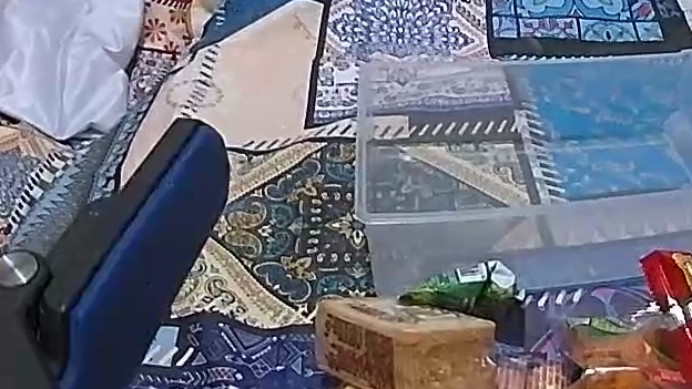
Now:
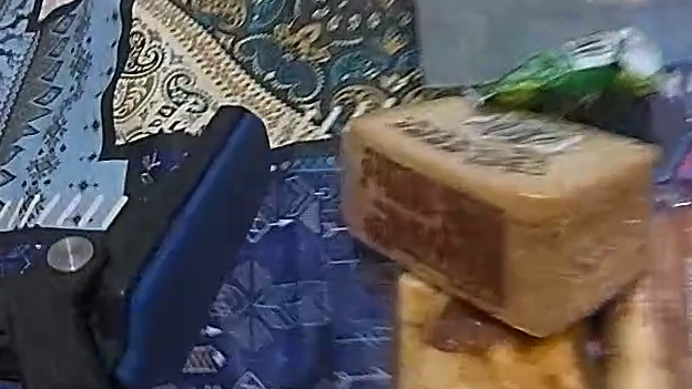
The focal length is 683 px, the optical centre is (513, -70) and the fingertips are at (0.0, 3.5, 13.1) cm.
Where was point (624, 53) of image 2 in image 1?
[492, 275]
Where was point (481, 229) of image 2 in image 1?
[383, 352]
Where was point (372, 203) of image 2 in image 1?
[330, 345]
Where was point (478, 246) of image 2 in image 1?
[382, 362]
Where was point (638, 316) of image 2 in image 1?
out of view
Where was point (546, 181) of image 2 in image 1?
[418, 326]
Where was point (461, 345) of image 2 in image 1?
out of view
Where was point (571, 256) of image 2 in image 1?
[430, 367]
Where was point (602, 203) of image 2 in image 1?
[450, 340]
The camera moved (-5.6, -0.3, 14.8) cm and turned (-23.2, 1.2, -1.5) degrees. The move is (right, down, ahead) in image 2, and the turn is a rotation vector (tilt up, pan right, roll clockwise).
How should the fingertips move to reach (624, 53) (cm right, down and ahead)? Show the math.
Match in image 1: (492, 275)
Lens distortion: significant, but it mostly cancels in the depth
Without the rotation = (492, 275) rotated by (23.2, -1.2, 1.5) degrees = (476, -28)
Parallax in x = 476 - 624 = -148 px
Pixels from centre = 476 - 513 = -37 px
Depth = (focal length × move right - pixels from centre × move ahead) / parallax = (683 × (-5.6) - (-37) × 14.8) / (-148) = (-3824.8 - (-547.6)) / (-148) = -3277.2 / (-148) = 22.1 cm
Right of the camera ≈ 3.7 cm
Down from the camera ≈ 4.1 cm
Offset = (right, down, depth) - fingertips = (3.7, 4.1, 22.1) - (0.0, 3.5, 13.1) = (3.7, 0.6, 9.0) cm
Would closing now pinch that exact spot? no
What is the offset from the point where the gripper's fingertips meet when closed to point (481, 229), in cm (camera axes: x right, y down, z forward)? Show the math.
Match in image 1: (383, 352)
Lens distortion: too large to triangulate
Depth by eye ≈ 14.5 cm
Right of the camera ≈ -0.7 cm
Down from the camera ≈ 6.8 cm
Offset = (right, down, depth) - fingertips = (-0.7, 6.8, 14.5) - (0.0, 3.5, 13.1) = (-0.7, 3.3, 1.4) cm
Would closing now pinch that exact spot? no
